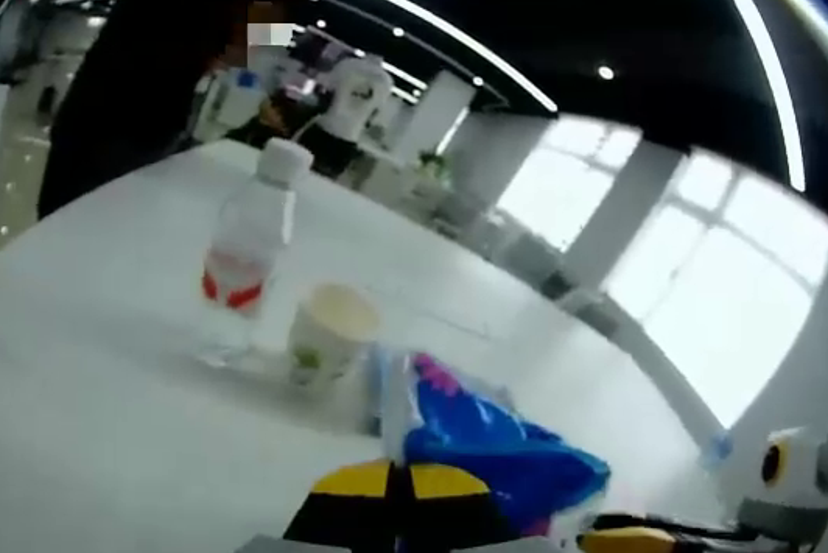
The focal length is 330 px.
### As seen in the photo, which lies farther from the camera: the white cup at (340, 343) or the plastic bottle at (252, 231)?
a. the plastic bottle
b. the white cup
b. the white cup

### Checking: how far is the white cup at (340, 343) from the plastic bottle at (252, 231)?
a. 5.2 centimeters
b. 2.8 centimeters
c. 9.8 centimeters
c. 9.8 centimeters

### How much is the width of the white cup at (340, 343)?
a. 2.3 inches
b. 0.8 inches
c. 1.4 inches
a. 2.3 inches

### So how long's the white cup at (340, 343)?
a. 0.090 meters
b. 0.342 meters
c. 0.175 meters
a. 0.090 meters

